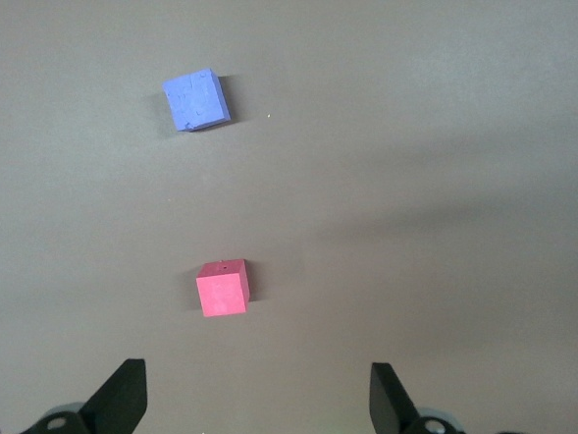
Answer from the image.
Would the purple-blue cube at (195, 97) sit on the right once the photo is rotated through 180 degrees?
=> Yes
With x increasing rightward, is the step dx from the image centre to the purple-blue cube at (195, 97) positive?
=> No
